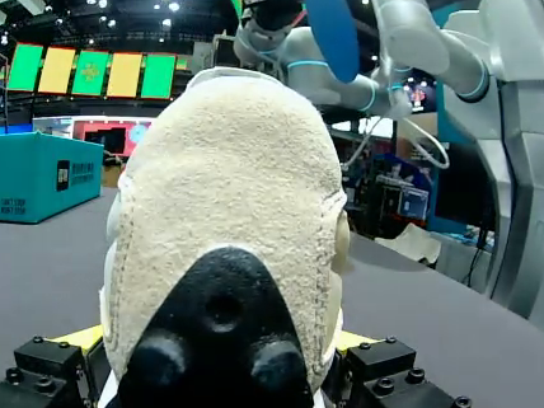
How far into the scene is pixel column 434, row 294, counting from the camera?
Depth: 26.2 centimeters.

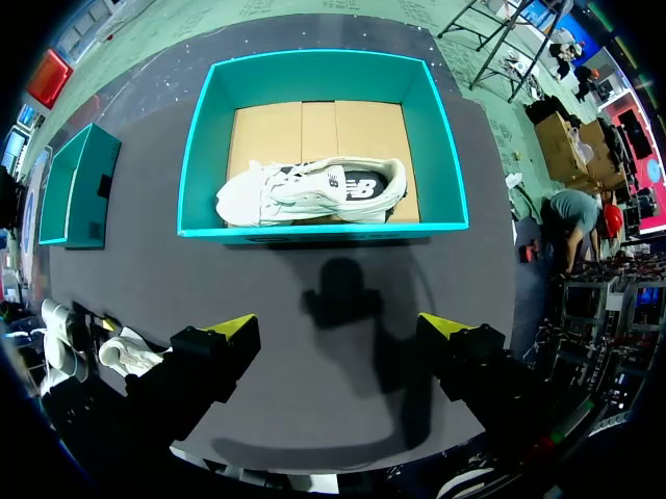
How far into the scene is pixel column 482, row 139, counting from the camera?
Depth: 42.6 centimeters.

